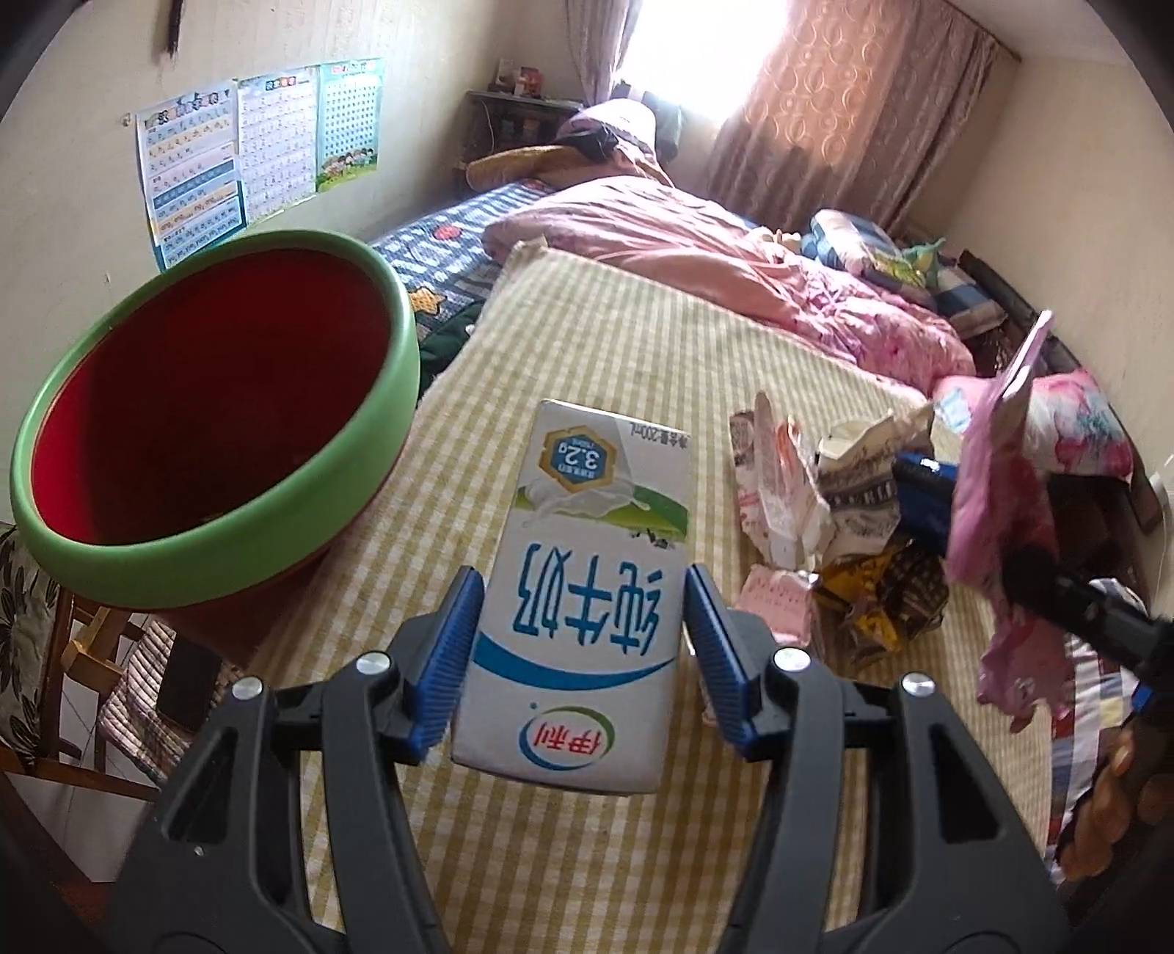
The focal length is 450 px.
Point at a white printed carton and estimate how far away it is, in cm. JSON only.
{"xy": [572, 667], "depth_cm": 9.8}
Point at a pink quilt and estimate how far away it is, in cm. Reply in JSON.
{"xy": [670, 236], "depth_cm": 93.5}
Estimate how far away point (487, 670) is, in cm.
9.6
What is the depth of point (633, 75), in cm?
184.7
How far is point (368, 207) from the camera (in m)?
1.686
